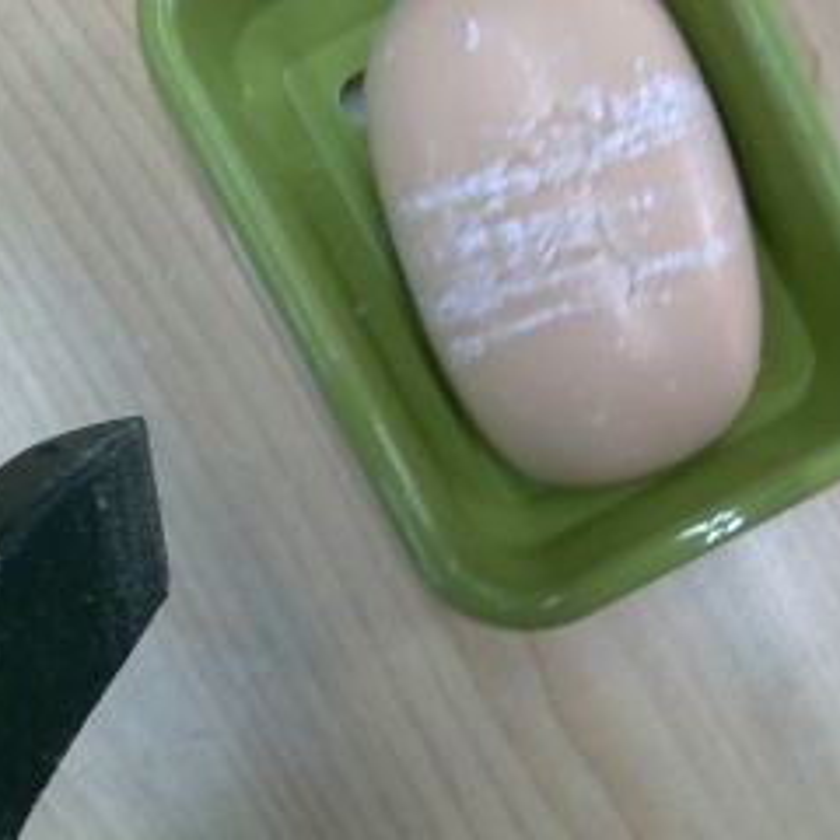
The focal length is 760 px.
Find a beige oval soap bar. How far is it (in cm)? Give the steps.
Pixel: (558, 183)
Endpoints: (407, 271), (732, 174)
Apparent size = sqrt((732 - 407)**2 + (271 - 174)**2) = 339 px
True size ~ 5.2 cm
Distance = focal length * true size / apparent size = 760 * 5.2 / 339 = 11.7 cm
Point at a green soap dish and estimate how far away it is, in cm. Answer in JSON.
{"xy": [533, 551], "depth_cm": 13.7}
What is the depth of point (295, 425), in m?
0.152
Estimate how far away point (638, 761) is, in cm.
16.0
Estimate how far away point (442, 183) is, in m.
0.116
